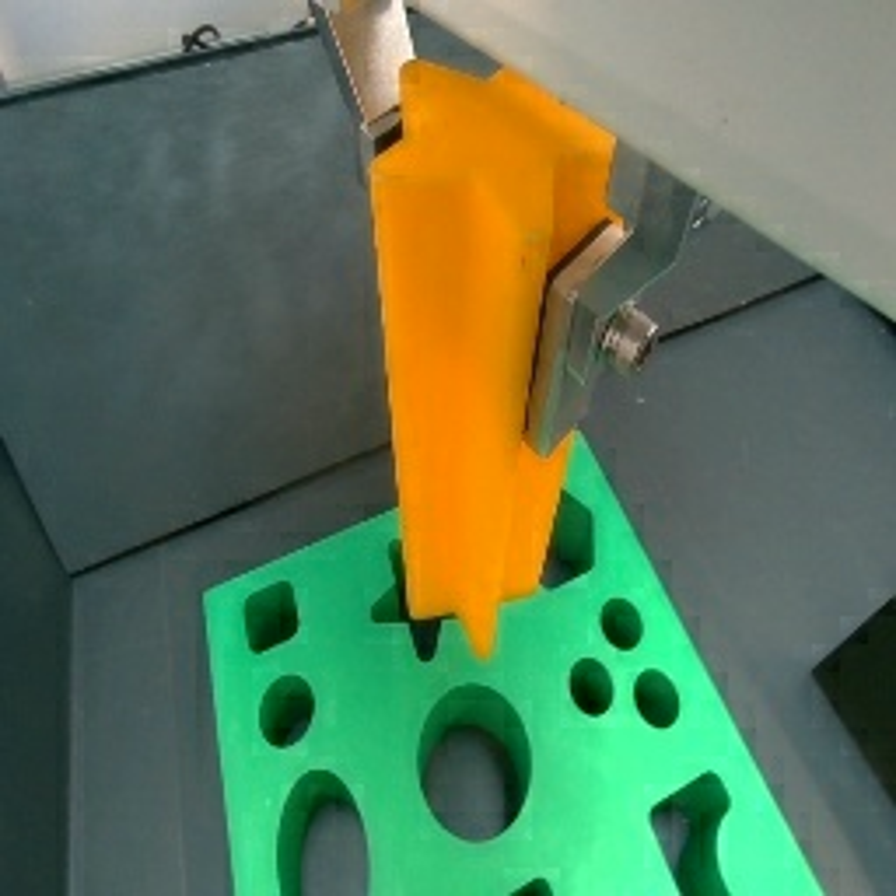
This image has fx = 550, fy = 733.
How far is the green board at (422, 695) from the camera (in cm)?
26.7
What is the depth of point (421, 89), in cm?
13.2
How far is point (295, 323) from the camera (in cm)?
36.1
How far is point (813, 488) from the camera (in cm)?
37.8
